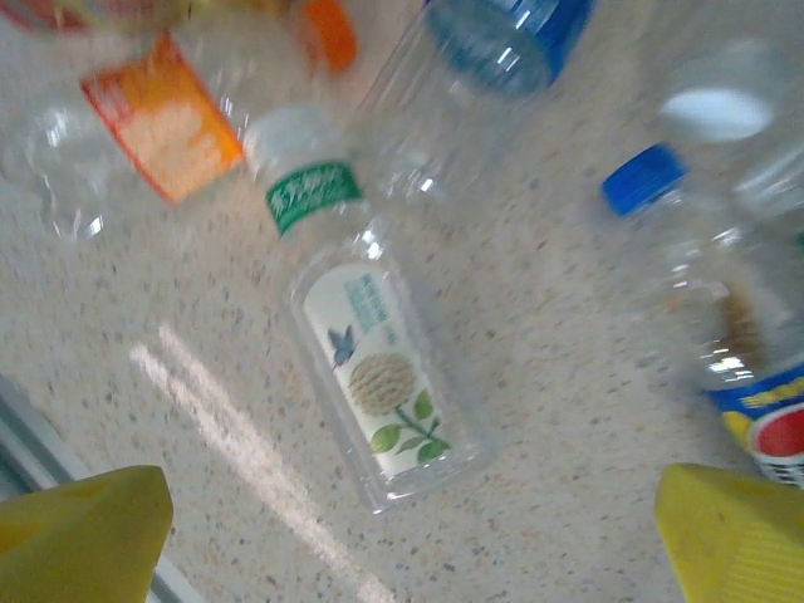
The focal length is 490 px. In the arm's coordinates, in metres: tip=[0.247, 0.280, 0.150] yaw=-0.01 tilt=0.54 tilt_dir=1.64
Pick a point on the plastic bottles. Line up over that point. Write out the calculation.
Plastic bottles: pixel (385, 401)
Spot straight below the gripper: (422, 421)
Offset right in the image ~ -0.013 m
Offset up in the image ~ 0.007 m
Image right, in the arm's axes = (cos(yaw), sin(yaw)) = (cos(-0.01), sin(-0.01)) = (1.000, -0.010)
Image up, in the arm's axes = (-sin(yaw), cos(yaw)) = (0.010, 1.000)
Move = offset right * image right + offset up * image up = -0.013 * (1.000, -0.010) + 0.007 * (0.010, 1.000) = (-0.013, 0.007) m
Goal = tip + move = (0.247, 0.280) + (-0.013, 0.007) = (0.234, 0.287) m
Distance to move = sqrt((-0.013)**2 + 0.007**2) = 0.015 m
Already lined up (within 0.02 m)? 0.015 < 0.02, so yes
